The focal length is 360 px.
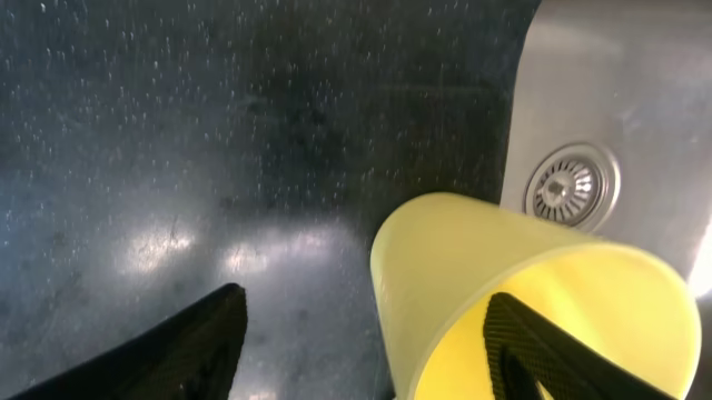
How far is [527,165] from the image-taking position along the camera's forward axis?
16.8 centimetres

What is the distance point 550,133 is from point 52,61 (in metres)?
0.199

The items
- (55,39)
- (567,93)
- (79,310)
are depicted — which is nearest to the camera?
(55,39)

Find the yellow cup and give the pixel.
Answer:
(446, 267)

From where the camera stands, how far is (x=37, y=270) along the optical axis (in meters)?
0.135

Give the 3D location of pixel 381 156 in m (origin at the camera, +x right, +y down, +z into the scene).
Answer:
(0.014, -0.019, 0.153)

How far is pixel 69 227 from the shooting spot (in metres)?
0.134

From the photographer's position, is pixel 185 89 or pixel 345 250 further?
pixel 345 250

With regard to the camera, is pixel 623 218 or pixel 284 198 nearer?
pixel 284 198

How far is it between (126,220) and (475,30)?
0.159m

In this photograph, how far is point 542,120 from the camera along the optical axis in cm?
16.3

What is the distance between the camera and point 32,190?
12.9 centimetres

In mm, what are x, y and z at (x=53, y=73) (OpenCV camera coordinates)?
(-101, -44, 122)

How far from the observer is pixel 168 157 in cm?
13.6

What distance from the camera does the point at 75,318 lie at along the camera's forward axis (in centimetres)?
14.2

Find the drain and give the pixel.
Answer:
(571,186)

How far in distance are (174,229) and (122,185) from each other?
0.081 ft

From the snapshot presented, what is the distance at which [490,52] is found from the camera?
15.2 centimetres

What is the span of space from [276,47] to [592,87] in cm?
14.2
